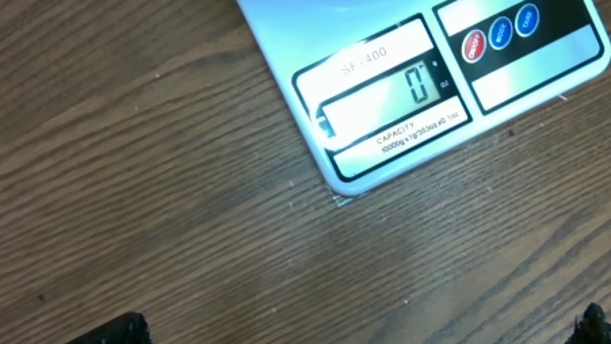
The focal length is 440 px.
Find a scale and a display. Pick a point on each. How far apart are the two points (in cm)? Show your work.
Scale: pixel (426, 34), depth ~ 20.4 cm
Display: pixel (350, 117), depth ~ 20.2 cm
Offset across the image ~ 5.2 cm
Depth offset = 20.4 - 20.2 = 0.2 cm
Straight-line distance = sqrt(offset across the image**2 + depth offset**2) = sqrt(5.2**2 + 0.2**2) = 5.2 cm
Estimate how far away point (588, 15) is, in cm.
20.9
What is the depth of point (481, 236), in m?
0.217
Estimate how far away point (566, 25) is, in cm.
20.8
